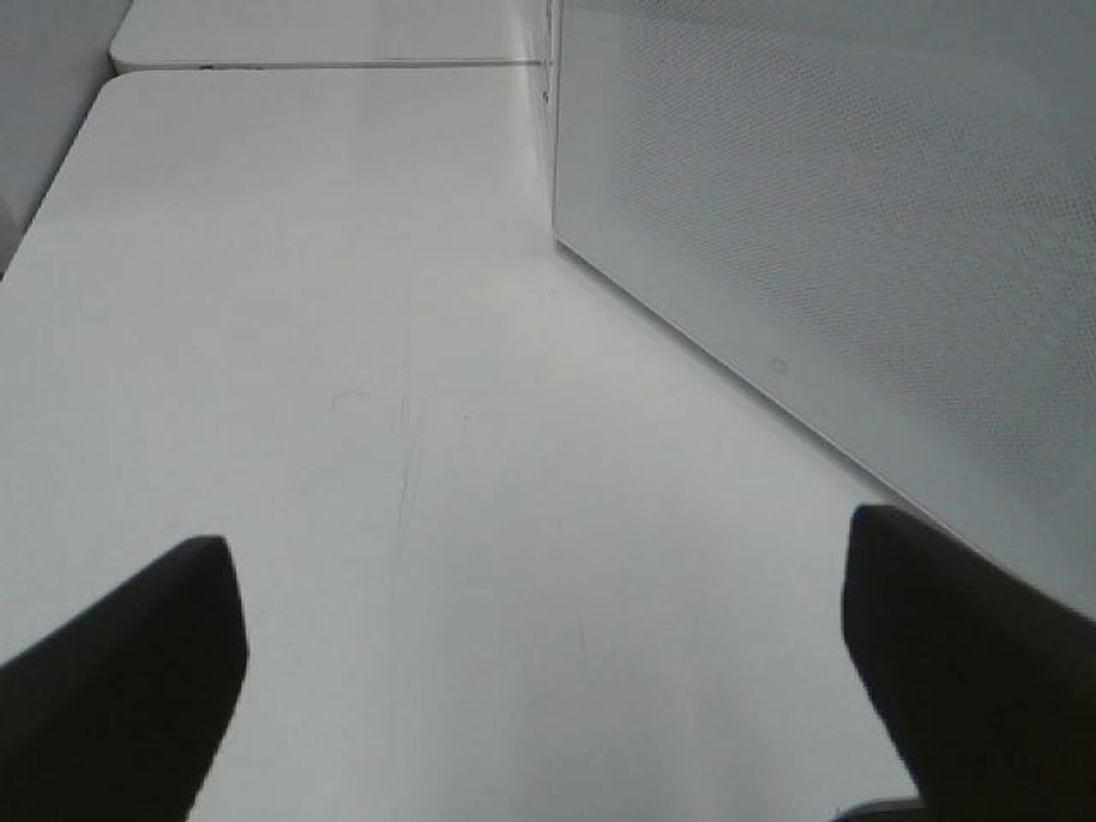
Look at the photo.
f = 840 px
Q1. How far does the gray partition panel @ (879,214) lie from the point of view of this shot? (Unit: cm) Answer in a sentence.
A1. The distance between the lens and the gray partition panel @ (879,214) is 34.8cm.

